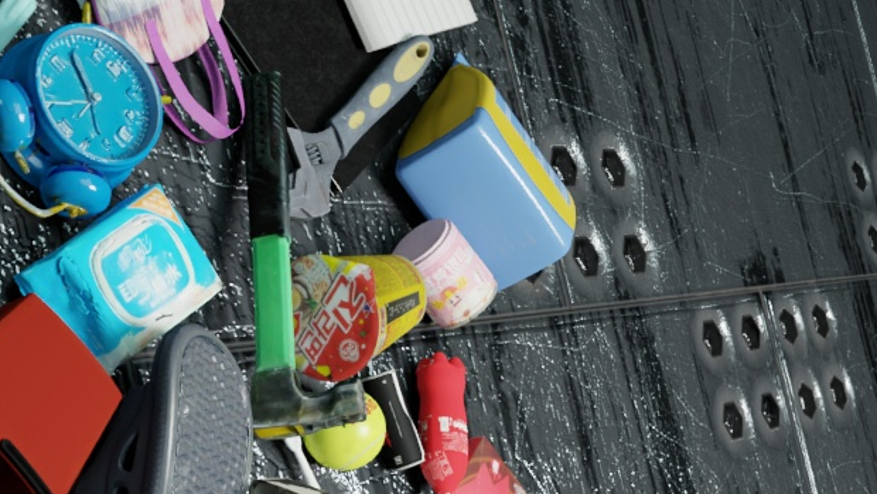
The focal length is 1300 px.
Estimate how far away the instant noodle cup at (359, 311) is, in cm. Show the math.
Endpoints: (293, 314), (425, 314)
Real span: about 10.6 cm
Apparent span = 425 - 293 = 132 px
Depth = focal length * real span / apparent span = 1300 * 10.6 / 132 = 104.4 cm
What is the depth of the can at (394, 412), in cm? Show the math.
Endpoints: (380, 373), (406, 469)
Real span: about 8.3 cm
Apparent span = sqrt((406 - 380)^2 + (469 - 373)^2) = 99 px
Depth = focal length * real span / apparent span = 1300 * 8.3 / 99 = 109.0 cm
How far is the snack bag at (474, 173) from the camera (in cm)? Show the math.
Endpoints: (426, 100), (548, 267)
Real span: about 19.3 cm
Apparent span = sqrt((548 - 426)^2 + (267 - 100)^2) = 207 px
Depth = focal length * real span / apparent span = 1300 * 19.3 / 207 = 121.2 cm
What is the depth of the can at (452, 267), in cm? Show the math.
Endpoints: (413, 228), (477, 317)
Real span: about 9.6 cm
Apparent span = sqrt((477 - 413)^2 + (317 - 228)^2) = 110 px
Depth = focal length * real span / apparent span = 1300 * 9.6 / 110 = 113.5 cm
